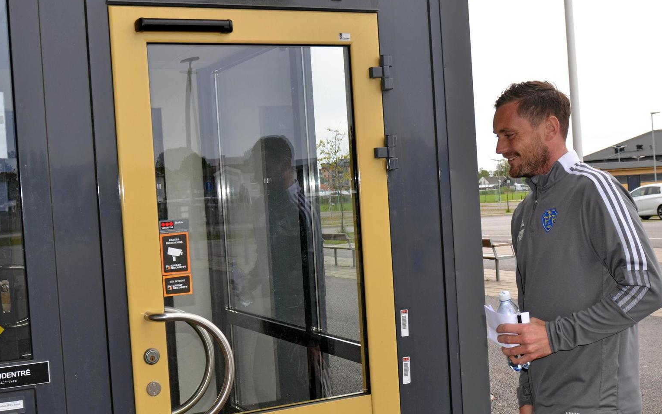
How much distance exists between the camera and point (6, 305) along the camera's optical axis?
94.3 inches

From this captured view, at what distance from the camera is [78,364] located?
96.3 inches

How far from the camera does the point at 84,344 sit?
2456mm

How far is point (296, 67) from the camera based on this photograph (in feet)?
9.40

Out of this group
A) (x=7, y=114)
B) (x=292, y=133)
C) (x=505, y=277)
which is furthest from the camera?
(x=505, y=277)

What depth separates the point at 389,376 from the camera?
2.91 meters

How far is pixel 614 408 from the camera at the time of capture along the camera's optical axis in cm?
242

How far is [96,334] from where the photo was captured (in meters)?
2.47

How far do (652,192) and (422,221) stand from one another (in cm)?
2967

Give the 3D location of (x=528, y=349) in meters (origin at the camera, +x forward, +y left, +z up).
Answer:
(2.43, -0.67, -0.49)

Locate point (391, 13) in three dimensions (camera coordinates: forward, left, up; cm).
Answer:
(297, -25, 80)

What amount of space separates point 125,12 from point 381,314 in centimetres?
152

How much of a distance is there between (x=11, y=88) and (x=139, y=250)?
2.30 ft

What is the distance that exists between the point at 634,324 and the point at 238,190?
151cm

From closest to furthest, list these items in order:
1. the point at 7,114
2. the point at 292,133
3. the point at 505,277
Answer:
1. the point at 7,114
2. the point at 292,133
3. the point at 505,277

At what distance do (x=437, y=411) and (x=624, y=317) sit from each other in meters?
0.98

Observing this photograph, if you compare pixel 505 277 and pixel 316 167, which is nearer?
pixel 316 167

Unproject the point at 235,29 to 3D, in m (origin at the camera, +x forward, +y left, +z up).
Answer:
(2.72, 0.37, 0.68)

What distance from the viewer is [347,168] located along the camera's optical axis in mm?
2916

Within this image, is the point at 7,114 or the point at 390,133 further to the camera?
the point at 390,133

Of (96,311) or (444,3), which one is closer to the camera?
(96,311)

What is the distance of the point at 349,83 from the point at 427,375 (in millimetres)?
1262

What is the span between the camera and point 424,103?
9.87 feet
